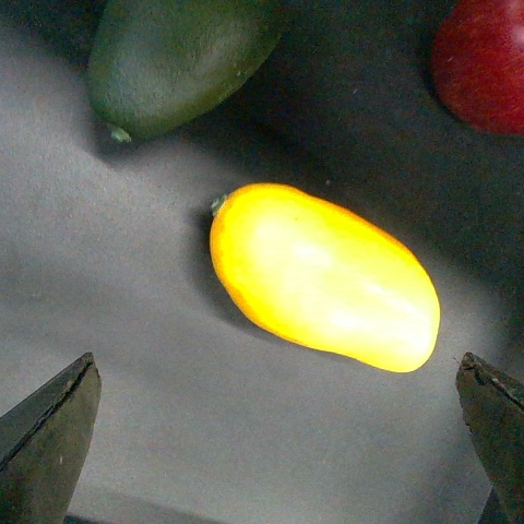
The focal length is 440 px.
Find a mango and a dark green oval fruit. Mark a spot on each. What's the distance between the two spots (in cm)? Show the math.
Mango: pixel (320, 272), depth: about 16.9 cm
Dark green oval fruit: pixel (174, 55), depth: about 14.1 cm
Difference in the image plane: about 8.9 cm
Depth difference = 16.9 - 14.1 = 2.8 cm
Distance = sqrt(difference in the image plane^2 + depth difference^2) = sqrt(8.9^2 + 2.8^2) = 9.3 cm
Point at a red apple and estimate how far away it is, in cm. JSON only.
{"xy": [507, 59], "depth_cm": 17.9}
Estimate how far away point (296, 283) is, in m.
0.168
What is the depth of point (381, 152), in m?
0.219
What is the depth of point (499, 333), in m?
0.257
